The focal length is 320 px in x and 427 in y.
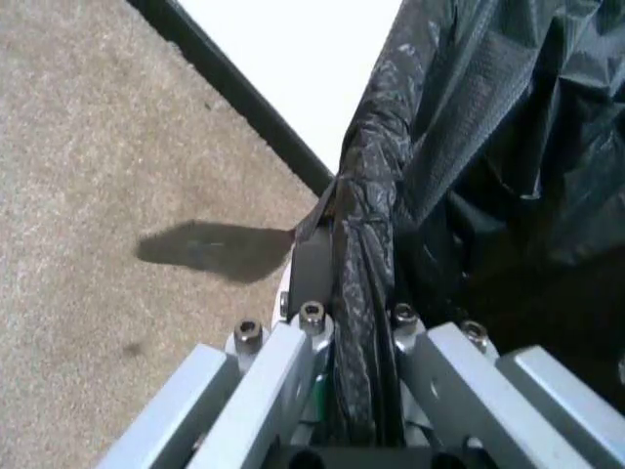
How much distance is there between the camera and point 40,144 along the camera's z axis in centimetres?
32.2

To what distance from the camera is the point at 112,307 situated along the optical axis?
335 millimetres

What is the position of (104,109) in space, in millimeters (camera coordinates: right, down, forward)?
(-245, -115, 370)

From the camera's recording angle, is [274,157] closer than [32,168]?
No

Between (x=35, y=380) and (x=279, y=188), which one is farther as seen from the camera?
(x=279, y=188)

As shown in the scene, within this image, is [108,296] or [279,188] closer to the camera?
[108,296]

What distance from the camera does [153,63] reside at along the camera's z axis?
0.425 metres

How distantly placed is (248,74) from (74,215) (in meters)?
0.256

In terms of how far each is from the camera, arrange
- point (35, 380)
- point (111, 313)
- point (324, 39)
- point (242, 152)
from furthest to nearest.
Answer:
1. point (242, 152)
2. point (324, 39)
3. point (111, 313)
4. point (35, 380)

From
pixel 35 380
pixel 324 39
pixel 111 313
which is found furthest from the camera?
pixel 324 39

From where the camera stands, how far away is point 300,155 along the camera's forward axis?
530 mm

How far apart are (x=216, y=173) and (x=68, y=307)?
21.7cm

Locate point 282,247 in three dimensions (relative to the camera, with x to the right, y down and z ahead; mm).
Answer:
(-45, 10, 510)

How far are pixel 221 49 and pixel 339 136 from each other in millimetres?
193

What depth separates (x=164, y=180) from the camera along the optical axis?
40.3 cm

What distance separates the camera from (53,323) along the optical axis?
0.299 meters

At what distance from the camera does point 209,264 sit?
42.2cm

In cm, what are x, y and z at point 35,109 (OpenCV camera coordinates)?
(-28.7, -10.2, 32.6)

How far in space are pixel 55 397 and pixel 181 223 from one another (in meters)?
0.185

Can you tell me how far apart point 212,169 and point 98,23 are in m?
0.189

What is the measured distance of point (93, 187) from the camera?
346 millimetres

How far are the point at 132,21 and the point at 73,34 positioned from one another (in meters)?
0.076

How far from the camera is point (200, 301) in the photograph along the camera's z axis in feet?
1.319
